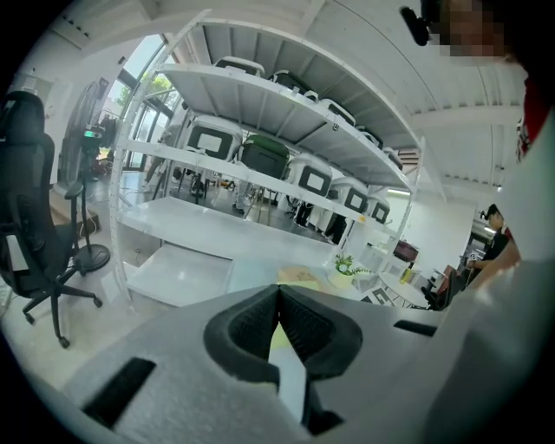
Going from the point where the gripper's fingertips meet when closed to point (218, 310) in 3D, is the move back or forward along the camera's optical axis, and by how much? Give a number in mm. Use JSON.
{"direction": "back", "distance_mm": 46}

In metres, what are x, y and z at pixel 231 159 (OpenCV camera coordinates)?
(-0.249, -0.337, 0.661)

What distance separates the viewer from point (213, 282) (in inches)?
36.13

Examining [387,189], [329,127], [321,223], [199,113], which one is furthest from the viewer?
[321,223]

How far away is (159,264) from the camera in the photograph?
81.5 centimetres

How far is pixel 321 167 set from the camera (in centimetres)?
79.4

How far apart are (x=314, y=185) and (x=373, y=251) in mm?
1496

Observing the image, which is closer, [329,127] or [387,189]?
[329,127]

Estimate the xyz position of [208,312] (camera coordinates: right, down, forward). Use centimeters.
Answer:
(-3.8, 5.2, 6.0)

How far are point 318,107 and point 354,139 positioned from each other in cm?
26.6

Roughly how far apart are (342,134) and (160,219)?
3.724 ft

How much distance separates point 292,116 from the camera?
662 mm

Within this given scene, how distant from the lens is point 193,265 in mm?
984

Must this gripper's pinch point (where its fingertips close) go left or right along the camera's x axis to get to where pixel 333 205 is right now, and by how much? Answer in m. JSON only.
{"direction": "right", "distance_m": 0.295}

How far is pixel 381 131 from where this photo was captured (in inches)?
34.19

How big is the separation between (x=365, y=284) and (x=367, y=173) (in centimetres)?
105.9

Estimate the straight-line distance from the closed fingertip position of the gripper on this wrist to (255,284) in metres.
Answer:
0.394

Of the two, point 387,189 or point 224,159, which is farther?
point 387,189

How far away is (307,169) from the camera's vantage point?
0.763m

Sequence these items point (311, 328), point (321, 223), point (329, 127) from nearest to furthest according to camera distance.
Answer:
point (311, 328) → point (329, 127) → point (321, 223)

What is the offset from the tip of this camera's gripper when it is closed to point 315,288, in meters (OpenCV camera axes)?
(0.096, 0.129, 0.208)

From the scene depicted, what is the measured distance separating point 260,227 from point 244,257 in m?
0.566

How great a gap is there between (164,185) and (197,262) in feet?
2.487

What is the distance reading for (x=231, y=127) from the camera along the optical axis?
0.607 meters

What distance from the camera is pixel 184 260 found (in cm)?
98.9

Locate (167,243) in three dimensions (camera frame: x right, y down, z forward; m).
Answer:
(-1.098, 0.235, 1.092)

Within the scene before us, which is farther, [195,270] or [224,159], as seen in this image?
[195,270]
